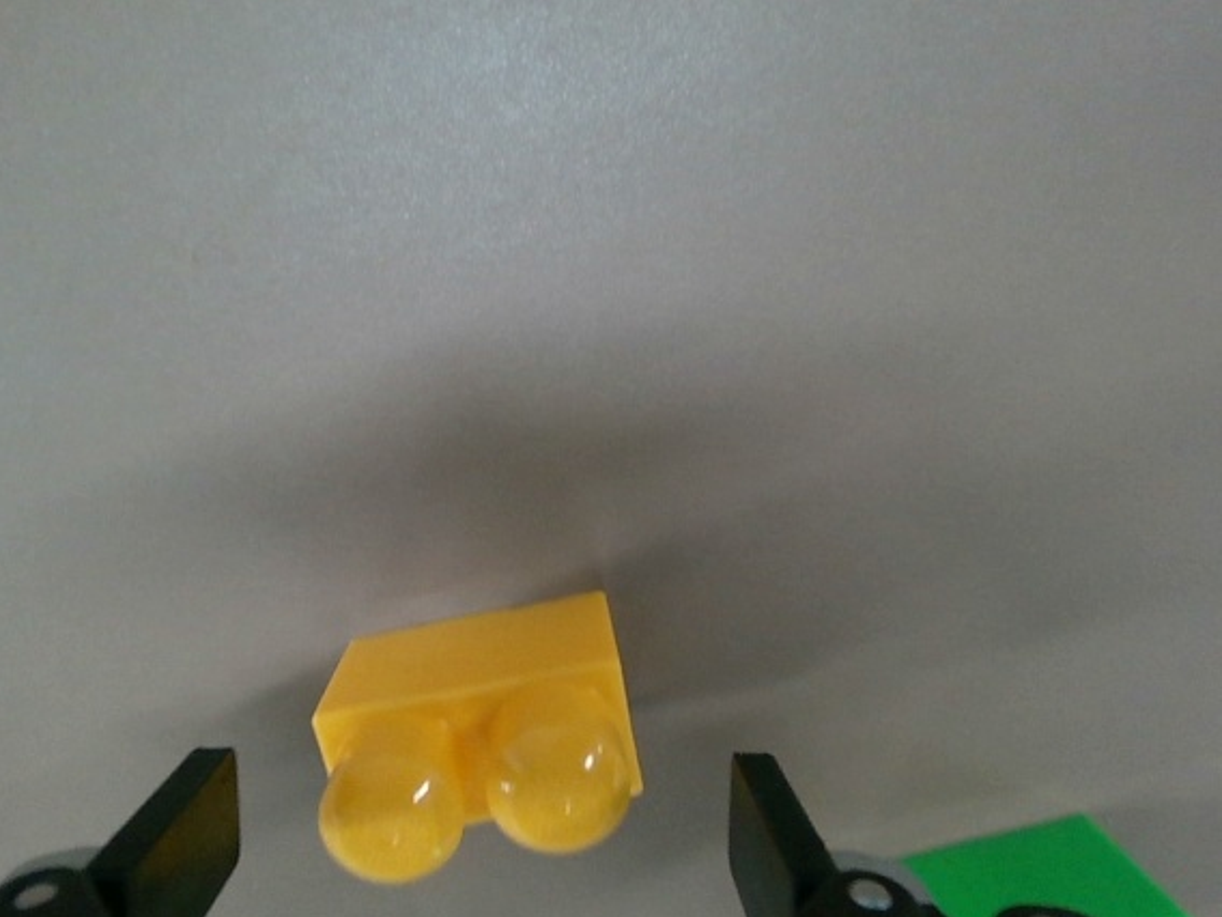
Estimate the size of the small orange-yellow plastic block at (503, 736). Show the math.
Real size: about 5.6 cm
Endpoints: (329, 769), (629, 713)
Size in the image = sqrt((629 - 329)^2 + (769 - 713)^2) = 305 px
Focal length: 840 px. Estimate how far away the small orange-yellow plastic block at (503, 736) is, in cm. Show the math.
Distance = focal length * real size / size in the image = 840 * 5.6 / 305 = 15.4 cm
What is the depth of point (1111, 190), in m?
0.18
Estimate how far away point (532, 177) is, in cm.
17.5
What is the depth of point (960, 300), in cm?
18.2
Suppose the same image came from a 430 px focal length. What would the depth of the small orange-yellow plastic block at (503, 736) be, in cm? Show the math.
Distance = focal length * real size / size in the image = 430 * 5.6 / 305 = 7.9 cm
